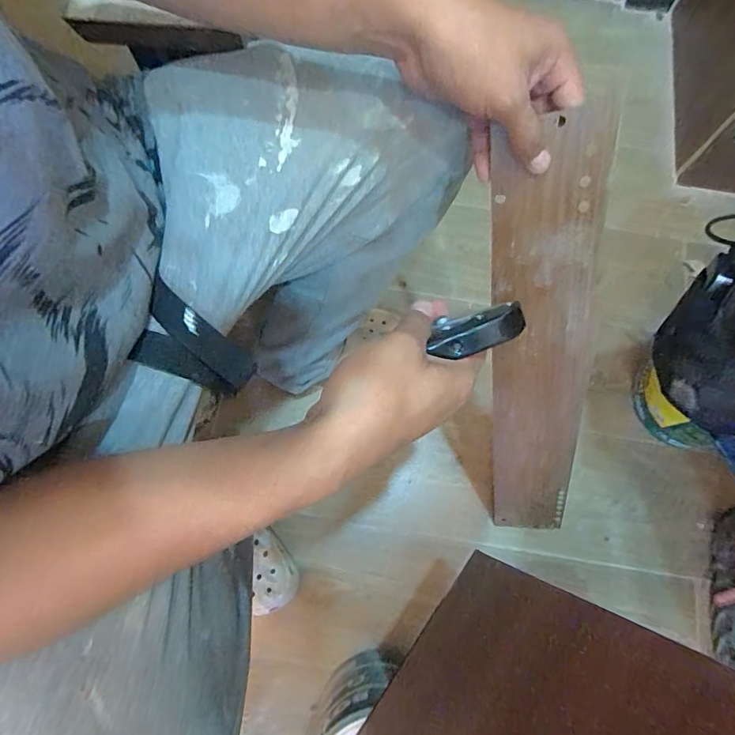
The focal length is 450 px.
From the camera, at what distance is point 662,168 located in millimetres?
931

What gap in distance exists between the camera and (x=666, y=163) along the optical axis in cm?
93.2

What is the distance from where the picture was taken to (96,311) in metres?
0.296

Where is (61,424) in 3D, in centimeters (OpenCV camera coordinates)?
(-17.9, 3.3, 26.6)

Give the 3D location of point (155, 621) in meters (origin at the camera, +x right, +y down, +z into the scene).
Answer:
(-0.129, 0.154, 0.276)

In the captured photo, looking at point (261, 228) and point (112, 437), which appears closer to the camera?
point (112, 437)

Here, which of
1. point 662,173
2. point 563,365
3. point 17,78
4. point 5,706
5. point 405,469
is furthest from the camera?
point 662,173

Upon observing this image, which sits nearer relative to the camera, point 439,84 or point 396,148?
point 439,84

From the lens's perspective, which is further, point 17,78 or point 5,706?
point 5,706

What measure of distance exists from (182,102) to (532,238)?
1.010 feet

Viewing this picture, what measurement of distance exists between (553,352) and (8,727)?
0.479 metres

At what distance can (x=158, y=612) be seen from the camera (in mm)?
280

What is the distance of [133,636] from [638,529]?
0.757 m

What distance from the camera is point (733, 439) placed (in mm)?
476

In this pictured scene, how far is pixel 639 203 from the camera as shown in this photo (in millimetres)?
918

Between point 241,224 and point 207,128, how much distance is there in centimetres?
8.6

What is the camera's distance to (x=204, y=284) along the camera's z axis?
1.155 feet

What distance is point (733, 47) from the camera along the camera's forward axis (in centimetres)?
105.4

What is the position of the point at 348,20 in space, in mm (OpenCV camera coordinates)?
(-11, -211, 277)

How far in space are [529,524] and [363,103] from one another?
0.619 meters

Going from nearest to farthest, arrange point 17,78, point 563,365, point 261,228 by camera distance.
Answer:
point 17,78
point 261,228
point 563,365

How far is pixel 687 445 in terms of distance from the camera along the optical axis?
29.36 inches

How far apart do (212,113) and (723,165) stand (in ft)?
3.300
